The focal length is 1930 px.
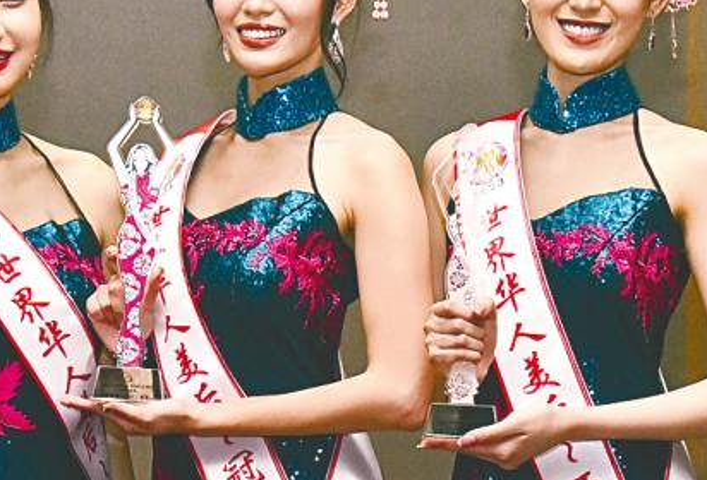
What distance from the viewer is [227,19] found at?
7.57 feet

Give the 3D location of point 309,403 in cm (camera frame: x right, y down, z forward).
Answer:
(-5, 18, 216)

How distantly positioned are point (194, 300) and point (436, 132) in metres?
1.71

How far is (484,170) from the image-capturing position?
2269 mm

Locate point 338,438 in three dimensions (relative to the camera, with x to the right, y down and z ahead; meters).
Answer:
(-0.02, 0.23, 2.24)

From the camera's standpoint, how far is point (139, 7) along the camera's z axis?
12.5 ft

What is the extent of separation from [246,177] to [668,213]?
1.62 feet

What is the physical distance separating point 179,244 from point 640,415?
561 mm

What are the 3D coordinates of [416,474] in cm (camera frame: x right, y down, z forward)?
(13, 47, 389)

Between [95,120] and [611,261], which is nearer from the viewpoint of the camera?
[611,261]

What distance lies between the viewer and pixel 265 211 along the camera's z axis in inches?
87.8

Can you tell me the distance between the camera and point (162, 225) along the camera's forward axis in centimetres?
226

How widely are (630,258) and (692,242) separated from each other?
0.09 m

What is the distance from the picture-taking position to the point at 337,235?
223 cm

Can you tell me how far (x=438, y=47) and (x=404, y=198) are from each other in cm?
165

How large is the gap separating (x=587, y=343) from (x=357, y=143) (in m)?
0.35

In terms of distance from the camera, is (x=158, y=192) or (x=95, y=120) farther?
(x=95, y=120)

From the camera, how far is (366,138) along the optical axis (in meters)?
2.26

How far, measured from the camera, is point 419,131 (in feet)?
12.7

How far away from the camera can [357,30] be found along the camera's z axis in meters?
3.87

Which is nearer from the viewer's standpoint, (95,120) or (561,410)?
(561,410)
